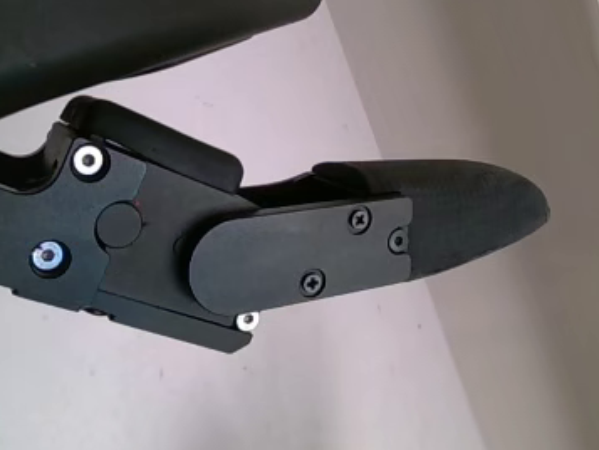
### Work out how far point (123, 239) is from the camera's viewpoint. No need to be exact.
roughly 0.08 m

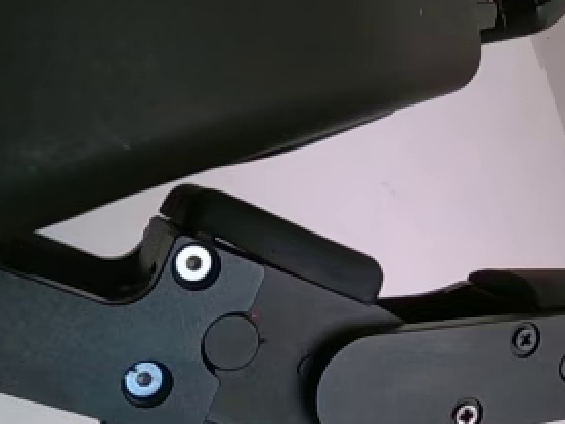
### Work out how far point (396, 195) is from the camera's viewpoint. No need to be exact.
roughly 0.32 m

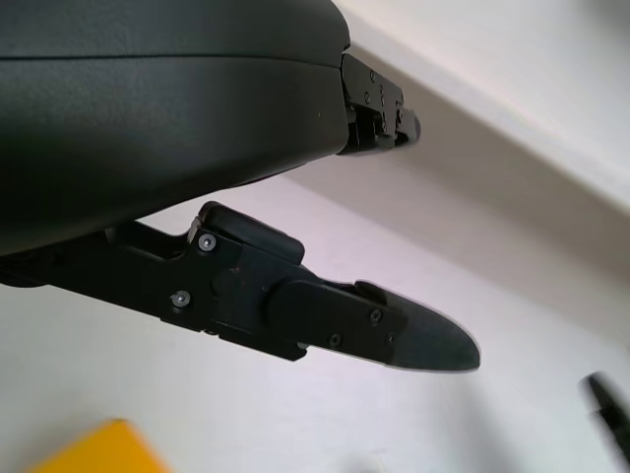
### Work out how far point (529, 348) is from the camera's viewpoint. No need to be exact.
roughly 0.42 m

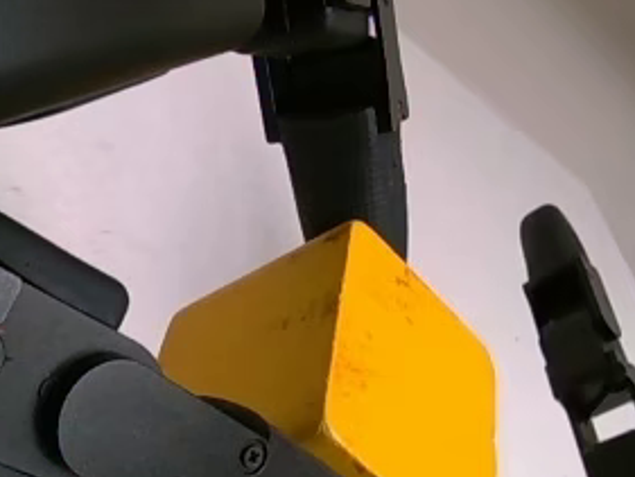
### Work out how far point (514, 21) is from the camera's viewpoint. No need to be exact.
roughly 0.55 m

